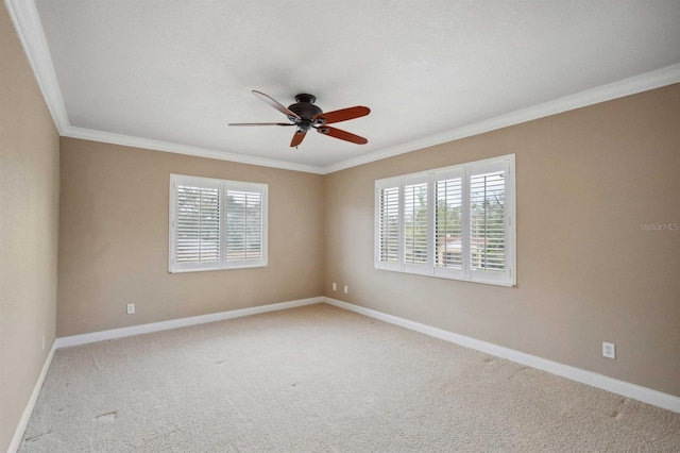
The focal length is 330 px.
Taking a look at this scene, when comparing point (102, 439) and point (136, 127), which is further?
point (136, 127)

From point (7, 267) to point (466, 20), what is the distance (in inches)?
121

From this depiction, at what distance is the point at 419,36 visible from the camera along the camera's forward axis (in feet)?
7.10

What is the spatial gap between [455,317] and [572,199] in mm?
1866

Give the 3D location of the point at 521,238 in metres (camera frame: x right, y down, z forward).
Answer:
(1.92, 0.13, 3.52)

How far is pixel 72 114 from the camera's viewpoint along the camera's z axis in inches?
140

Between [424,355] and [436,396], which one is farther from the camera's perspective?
[424,355]

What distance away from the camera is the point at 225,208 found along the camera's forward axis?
17.0ft

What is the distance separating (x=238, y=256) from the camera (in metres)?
5.34

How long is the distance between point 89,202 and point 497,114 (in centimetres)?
491

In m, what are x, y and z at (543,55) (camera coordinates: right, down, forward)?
(1.47, -1.23, 2.40)

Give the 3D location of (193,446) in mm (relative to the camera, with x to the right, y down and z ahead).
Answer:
(-951, 1428, 2162)

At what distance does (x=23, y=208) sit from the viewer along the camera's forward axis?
226 cm

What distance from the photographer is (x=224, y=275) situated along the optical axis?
17.1 ft

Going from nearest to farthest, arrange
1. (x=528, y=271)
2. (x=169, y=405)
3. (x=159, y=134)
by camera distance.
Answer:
(x=169, y=405)
(x=528, y=271)
(x=159, y=134)

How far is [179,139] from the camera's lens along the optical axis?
4.51m

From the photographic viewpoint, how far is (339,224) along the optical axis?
238 inches

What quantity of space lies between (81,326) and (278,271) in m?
2.76

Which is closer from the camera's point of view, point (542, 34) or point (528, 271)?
point (542, 34)

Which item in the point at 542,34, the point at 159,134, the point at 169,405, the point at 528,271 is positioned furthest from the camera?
the point at 159,134

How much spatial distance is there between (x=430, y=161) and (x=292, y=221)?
269 cm

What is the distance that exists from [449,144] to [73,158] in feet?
15.3

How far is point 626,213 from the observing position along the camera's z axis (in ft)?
9.36
